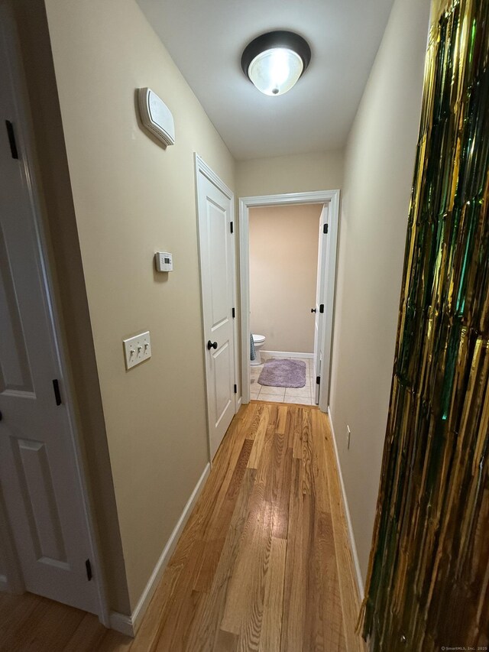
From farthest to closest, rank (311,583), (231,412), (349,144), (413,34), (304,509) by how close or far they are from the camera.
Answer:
(231,412), (349,144), (304,509), (311,583), (413,34)

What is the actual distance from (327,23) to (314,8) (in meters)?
0.09

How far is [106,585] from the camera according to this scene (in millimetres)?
980

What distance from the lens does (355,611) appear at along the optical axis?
1059 millimetres

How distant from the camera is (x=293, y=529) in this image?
1.41 meters

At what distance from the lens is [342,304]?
6.56 ft

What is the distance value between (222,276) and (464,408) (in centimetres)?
178

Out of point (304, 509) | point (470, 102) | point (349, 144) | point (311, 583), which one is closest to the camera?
point (470, 102)

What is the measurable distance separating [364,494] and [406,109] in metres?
1.52

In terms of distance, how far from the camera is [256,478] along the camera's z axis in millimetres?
1777

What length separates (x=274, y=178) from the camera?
2273 millimetres

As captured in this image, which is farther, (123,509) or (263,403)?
(263,403)

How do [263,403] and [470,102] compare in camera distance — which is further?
[263,403]

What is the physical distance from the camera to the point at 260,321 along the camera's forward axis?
4.28m

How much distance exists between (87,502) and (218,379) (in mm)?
1196

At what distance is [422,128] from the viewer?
604 millimetres

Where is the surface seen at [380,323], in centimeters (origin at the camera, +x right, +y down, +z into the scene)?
(56, -1, 102)

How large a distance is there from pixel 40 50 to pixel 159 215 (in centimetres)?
56

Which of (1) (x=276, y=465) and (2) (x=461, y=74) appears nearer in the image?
(2) (x=461, y=74)

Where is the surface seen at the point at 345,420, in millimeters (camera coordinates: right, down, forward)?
(675, 632, 1652)

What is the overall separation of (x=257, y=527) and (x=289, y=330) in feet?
10.0

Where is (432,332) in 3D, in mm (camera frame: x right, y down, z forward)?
(431, 14, 567)

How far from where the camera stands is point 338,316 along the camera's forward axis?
2.21 metres
